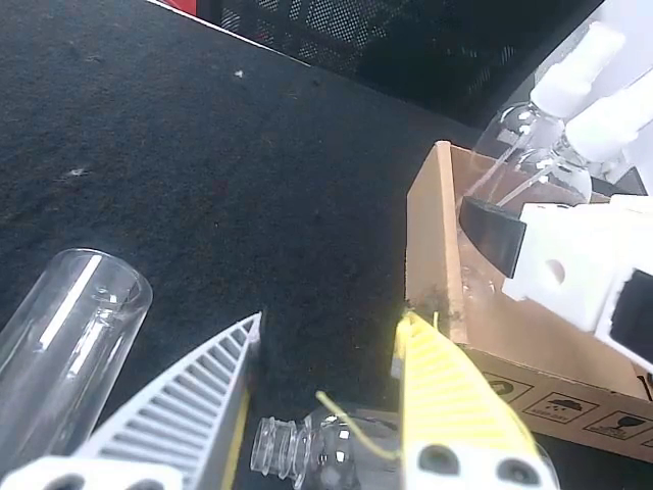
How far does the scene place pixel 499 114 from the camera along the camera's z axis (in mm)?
264

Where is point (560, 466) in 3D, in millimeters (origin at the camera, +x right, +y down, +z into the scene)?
(114, 106, 216)

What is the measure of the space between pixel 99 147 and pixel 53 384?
140 millimetres

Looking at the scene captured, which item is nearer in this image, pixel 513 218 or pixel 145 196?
pixel 513 218

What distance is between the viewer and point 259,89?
1.119ft

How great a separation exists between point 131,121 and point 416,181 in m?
0.18

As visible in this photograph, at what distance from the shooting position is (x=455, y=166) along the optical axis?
28.8cm

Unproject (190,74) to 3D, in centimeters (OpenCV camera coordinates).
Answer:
(-8.9, -11.6, 33.0)

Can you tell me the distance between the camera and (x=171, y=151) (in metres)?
0.27

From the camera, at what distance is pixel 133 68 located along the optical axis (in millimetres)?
315

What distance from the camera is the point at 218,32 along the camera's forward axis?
0.38m

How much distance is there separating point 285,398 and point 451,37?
518mm

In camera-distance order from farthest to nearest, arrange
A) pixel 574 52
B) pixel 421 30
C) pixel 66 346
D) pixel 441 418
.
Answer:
pixel 421 30, pixel 574 52, pixel 66 346, pixel 441 418

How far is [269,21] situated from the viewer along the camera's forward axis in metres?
0.59

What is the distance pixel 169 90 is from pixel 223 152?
0.07 meters

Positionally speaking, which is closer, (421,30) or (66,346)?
(66,346)

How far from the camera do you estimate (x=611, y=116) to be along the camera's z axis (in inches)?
7.66

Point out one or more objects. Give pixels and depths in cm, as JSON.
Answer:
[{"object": "uncapped bottle", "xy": [297, 449], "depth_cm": 16.9}]
